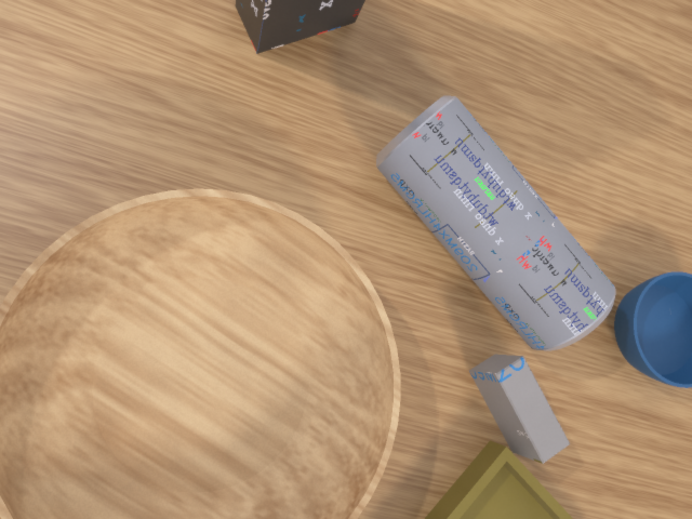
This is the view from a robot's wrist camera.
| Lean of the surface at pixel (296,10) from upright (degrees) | 0° |
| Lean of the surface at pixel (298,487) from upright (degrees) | 57° |
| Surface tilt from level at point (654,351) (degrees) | 0° |
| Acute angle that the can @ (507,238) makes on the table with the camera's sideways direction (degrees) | 48° |
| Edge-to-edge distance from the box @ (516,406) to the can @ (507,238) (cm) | 1.0 cm |
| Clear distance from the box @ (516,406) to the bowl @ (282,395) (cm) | 5.5 cm |
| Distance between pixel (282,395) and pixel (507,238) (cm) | 13.2 cm |
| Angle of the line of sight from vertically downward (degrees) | 16° |
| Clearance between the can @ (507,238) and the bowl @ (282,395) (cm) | 4.8 cm |
